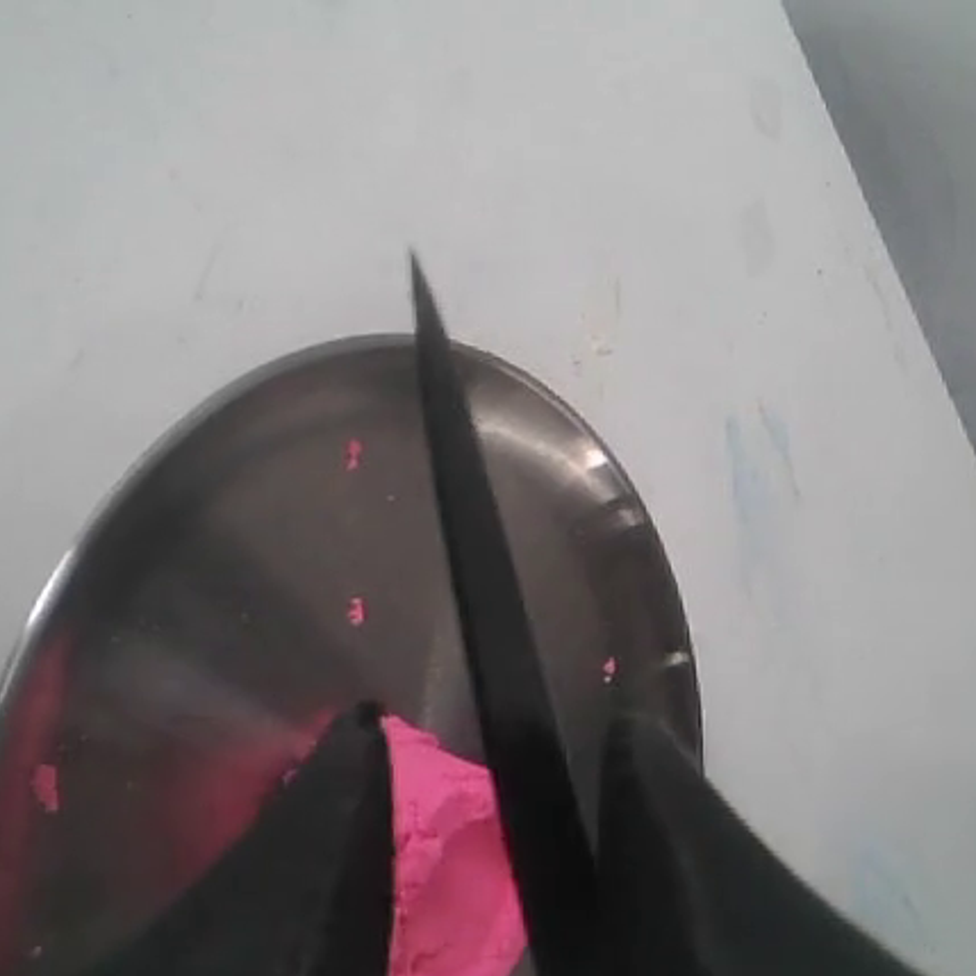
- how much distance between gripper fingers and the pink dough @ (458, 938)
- The gap is 17.6cm.
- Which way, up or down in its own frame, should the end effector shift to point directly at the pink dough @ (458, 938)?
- Go down.
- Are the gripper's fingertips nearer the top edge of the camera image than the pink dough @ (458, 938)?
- Yes.
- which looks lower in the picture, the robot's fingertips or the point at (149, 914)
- The point at (149, 914) is lower in the picture.
